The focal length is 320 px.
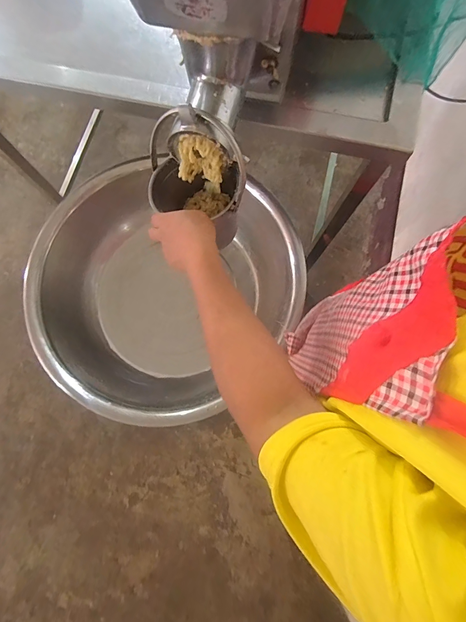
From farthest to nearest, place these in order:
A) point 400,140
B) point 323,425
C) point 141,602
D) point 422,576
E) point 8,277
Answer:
point 8,277
point 141,602
point 400,140
point 323,425
point 422,576

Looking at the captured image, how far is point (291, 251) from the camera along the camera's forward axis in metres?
0.70

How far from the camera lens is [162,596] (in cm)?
110.3

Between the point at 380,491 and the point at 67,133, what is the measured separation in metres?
1.76

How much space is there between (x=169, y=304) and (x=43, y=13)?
72.7 centimetres

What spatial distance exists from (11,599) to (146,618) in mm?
442

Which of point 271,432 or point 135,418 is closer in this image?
point 271,432

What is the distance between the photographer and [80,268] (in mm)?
773

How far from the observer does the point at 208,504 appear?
118.3 cm

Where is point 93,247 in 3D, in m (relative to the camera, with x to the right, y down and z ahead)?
(-0.360, -0.167, 0.787)

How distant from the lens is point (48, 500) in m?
1.16

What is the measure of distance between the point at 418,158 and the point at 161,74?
89.3 cm

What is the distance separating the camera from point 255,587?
1156 millimetres

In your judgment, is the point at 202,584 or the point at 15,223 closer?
the point at 202,584

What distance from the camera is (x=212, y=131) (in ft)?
1.27

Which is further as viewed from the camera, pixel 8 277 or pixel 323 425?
pixel 8 277

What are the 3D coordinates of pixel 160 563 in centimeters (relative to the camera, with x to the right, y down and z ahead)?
(-25.1, 85.6, 113.4)

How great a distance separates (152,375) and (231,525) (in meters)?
0.72

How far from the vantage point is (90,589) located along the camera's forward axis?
3.555 feet

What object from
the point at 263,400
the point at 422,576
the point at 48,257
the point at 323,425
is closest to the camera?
the point at 422,576

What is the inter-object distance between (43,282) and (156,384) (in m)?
0.36

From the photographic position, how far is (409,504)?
17.2cm

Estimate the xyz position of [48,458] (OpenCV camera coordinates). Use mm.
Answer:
(-704, 552, 1209)
